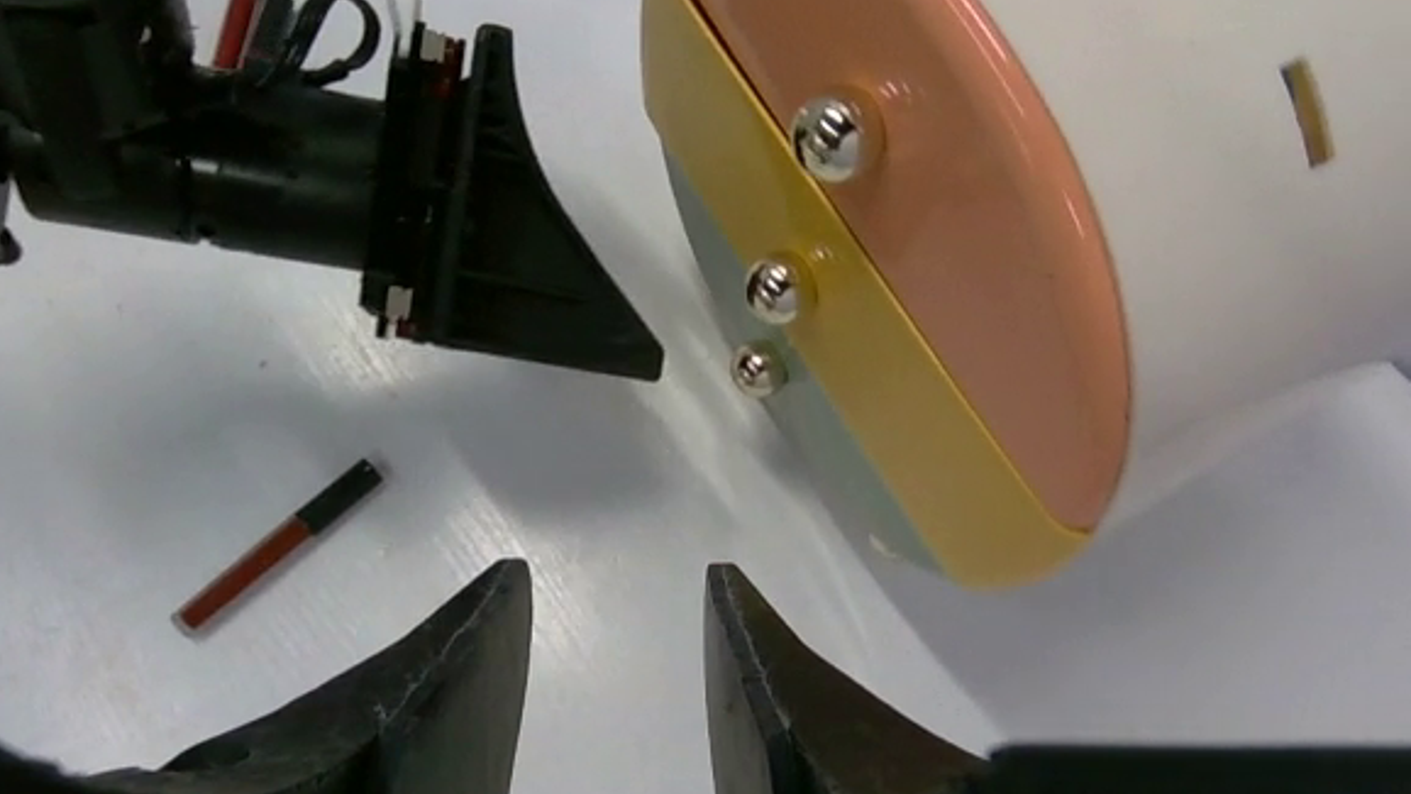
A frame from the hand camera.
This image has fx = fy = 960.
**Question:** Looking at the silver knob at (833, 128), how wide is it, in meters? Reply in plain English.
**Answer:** Side to side, the width of the silver knob at (833, 128) is about 0.022 m.

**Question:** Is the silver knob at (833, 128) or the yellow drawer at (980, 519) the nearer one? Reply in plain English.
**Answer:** From the camera's viewpoint, the closer of the silver knob at (833, 128) and the yellow drawer at (980, 519) is the silver knob.

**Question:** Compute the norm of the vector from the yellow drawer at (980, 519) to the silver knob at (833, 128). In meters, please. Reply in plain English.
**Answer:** Measured point to point, the yellow drawer at (980, 519) and the silver knob at (833, 128) are 0.115 m apart.

